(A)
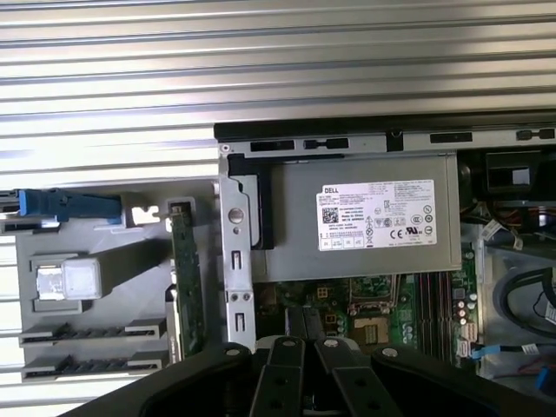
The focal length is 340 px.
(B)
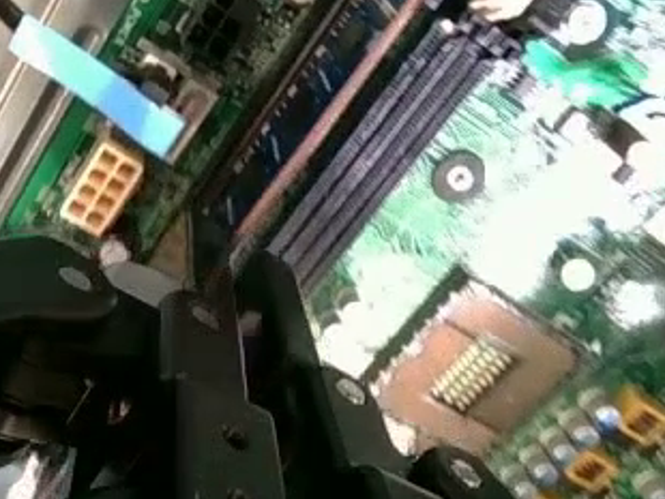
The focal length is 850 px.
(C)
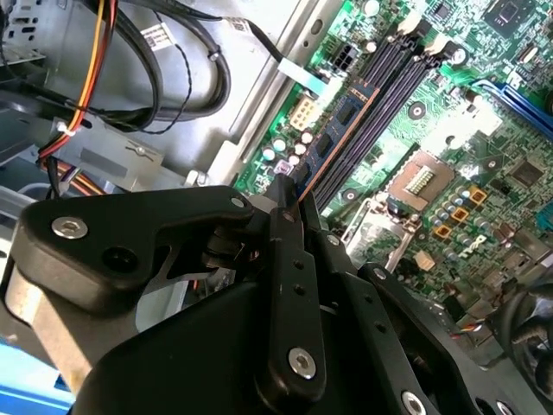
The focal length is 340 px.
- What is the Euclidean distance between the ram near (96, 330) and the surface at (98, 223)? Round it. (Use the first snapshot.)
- Somewhere around 12 centimetres.
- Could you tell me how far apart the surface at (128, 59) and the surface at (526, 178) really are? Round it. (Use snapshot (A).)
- I get 39 centimetres.
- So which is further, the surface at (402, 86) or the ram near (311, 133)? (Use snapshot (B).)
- It would be the surface at (402, 86).
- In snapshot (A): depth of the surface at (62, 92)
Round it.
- About 37 centimetres from the camera.
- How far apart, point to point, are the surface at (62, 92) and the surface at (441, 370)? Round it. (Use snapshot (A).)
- Best guess: 44 centimetres.
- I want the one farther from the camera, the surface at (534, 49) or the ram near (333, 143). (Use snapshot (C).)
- The surface at (534, 49), I'd say.
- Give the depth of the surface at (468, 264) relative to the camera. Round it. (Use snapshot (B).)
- The depth is 21 centimetres.
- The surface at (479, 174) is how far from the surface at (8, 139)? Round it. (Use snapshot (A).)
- Best guess: 51 centimetres.
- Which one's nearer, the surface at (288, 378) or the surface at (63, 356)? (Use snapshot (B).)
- The surface at (63, 356) is nearer the lens.
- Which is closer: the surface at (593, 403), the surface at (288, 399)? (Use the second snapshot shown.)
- The surface at (288, 399) is closer to the camera.
